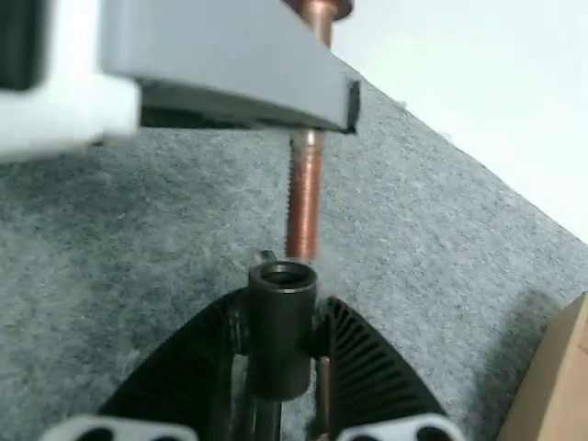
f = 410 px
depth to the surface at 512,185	44.1 cm
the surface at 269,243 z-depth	26.5 cm
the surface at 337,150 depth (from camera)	37.0 cm
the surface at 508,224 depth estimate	38.4 cm
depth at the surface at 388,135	42.3 cm
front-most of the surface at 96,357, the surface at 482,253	The surface at 96,357
